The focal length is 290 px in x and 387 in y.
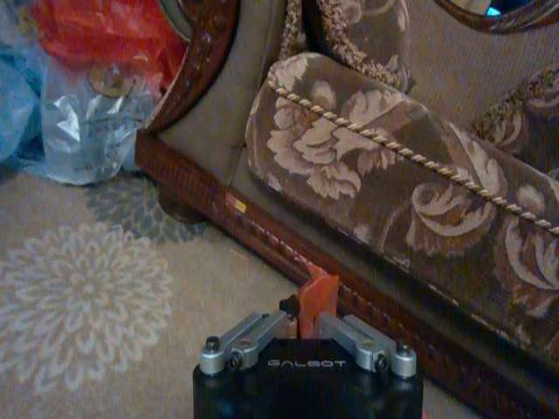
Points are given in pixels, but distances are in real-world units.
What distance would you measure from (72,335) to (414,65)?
129.5 cm

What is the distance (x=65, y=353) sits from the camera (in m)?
0.50

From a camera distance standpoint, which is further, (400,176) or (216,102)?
(216,102)

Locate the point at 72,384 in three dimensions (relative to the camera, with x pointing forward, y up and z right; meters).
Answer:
(0.472, -0.217, -0.353)

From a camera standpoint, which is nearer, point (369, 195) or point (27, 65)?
point (369, 195)

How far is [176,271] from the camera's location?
0.71 meters

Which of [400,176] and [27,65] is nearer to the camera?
[400,176]

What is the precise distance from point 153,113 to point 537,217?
0.81 metres

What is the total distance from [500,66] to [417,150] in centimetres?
98.1

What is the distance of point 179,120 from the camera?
2.283 feet

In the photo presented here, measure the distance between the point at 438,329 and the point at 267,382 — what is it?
68.2cm

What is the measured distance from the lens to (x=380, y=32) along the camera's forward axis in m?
0.60

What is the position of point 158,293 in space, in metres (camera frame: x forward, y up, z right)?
(0.646, -0.140, -0.286)

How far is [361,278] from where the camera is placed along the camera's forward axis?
2.264 feet

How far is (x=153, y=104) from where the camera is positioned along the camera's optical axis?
2.528 feet

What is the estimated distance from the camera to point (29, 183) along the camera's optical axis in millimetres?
697

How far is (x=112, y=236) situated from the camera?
69.7 centimetres
